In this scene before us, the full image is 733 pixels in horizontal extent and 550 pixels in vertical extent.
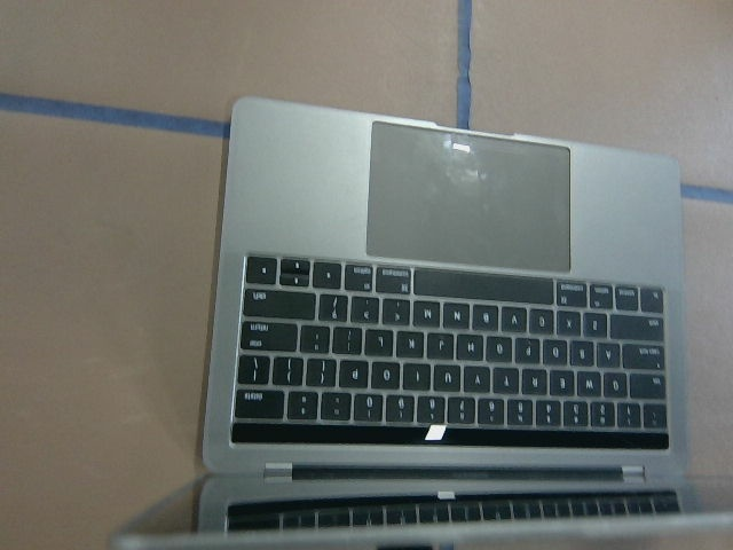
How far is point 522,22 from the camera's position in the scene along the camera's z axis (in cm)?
37.2

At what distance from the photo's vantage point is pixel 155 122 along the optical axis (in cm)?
31.4

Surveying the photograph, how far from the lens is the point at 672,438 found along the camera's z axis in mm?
346

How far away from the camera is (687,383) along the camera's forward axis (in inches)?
14.29

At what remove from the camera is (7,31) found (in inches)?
11.93

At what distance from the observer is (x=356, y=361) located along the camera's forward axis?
311 mm

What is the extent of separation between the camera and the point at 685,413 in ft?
1.150

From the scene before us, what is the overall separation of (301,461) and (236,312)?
91 mm

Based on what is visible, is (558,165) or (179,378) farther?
(558,165)

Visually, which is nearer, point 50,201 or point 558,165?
point 50,201

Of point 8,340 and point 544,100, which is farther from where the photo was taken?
point 544,100

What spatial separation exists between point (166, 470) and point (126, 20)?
26.3 centimetres

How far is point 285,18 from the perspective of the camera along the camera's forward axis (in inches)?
13.30

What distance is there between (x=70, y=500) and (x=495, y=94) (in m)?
0.353

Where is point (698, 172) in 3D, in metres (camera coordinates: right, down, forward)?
(0.241, -0.077, 0.387)

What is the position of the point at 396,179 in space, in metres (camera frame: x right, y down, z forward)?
(0.019, -0.061, 0.331)

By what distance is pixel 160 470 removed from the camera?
291mm

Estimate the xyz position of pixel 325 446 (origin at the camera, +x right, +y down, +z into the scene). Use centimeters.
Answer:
(-2.3, 9.5, 30.2)

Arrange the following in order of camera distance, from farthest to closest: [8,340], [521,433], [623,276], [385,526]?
[623,276] → [521,433] → [8,340] → [385,526]

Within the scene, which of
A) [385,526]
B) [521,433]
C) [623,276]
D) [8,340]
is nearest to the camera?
[385,526]

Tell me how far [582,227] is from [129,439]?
0.304 meters

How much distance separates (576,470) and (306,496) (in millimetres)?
169

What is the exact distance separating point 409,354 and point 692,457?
212mm
